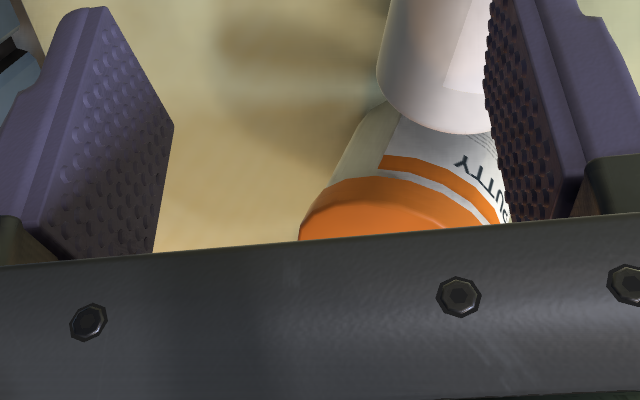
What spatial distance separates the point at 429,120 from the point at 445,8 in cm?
4.0

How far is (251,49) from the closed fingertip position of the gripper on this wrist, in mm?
153

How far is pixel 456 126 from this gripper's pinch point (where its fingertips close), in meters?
0.08

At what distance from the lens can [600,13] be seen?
20.2 centimetres

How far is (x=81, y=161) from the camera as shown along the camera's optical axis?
3.96 inches

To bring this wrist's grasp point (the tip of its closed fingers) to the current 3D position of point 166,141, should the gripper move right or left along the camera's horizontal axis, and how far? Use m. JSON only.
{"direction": "left", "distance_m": 0.035}

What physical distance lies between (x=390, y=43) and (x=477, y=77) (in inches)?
1.26

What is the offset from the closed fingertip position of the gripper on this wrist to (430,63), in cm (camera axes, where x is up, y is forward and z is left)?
(0.9, 5.2, -3.6)

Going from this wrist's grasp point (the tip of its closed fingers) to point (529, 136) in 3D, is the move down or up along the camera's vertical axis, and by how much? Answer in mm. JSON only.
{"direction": "down", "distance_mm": 22}

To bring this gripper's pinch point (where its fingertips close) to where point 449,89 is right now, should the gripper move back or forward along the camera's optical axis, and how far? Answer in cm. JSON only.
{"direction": "forward", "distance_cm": 5.6}

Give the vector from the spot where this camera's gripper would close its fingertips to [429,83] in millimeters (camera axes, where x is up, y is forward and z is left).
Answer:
(4, 57, -37)

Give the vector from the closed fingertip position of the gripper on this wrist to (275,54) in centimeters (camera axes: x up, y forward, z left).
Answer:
(3.5, 14.2, 1.8)

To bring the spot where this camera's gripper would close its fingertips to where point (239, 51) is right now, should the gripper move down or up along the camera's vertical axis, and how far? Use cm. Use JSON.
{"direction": "up", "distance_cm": 3.8}

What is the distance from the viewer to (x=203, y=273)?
7.0cm

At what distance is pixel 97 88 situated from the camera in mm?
109

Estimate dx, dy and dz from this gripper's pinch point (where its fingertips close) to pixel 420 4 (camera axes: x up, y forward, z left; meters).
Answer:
(0.025, 0.044, -0.032)

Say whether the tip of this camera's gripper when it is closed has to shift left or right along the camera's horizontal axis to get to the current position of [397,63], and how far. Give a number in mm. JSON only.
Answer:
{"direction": "right", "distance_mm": 28}

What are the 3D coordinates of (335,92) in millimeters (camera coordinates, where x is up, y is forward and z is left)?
(50, 272, -7)

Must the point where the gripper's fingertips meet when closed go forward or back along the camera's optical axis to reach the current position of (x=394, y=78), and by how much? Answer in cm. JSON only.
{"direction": "forward", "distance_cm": 6.8}

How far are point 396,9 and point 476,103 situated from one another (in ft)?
0.13
